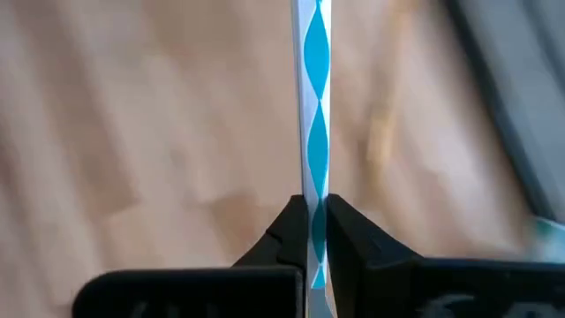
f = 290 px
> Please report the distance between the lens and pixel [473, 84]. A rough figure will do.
The depth is 28 cm.
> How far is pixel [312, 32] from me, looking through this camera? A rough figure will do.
Its depth is about 8 cm.
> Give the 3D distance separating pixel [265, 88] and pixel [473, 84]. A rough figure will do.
About 21 cm, straight-line.
